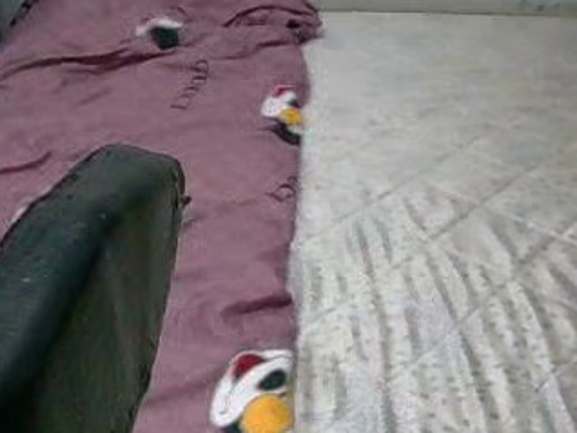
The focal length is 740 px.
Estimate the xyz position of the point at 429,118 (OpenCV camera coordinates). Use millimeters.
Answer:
(194, -135, 1004)

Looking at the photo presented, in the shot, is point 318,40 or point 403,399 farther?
point 318,40

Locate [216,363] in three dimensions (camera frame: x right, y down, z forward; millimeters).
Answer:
(-56, 115, 616)

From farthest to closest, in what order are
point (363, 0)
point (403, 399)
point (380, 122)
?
point (363, 0)
point (380, 122)
point (403, 399)

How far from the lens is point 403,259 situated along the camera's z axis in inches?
29.59

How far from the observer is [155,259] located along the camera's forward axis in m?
0.095

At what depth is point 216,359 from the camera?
0.620 meters

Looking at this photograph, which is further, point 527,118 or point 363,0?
point 363,0

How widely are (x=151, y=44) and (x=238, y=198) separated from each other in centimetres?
39.0

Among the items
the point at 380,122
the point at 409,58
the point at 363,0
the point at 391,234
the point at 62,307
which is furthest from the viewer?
the point at 363,0

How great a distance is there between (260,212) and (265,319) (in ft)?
0.521

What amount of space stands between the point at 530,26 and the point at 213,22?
588 millimetres

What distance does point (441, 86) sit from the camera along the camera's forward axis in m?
1.088

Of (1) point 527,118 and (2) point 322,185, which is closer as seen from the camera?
(2) point 322,185

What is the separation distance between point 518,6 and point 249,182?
0.807 m

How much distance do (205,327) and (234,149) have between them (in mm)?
297

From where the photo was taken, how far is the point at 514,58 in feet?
3.861

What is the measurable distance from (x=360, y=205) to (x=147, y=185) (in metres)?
0.749

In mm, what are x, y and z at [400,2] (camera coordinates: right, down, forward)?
(213, -409, 1371)

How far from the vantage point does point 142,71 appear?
1.044 m

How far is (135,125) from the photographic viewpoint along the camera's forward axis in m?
0.939

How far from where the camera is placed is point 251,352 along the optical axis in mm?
625

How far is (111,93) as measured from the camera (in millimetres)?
1006
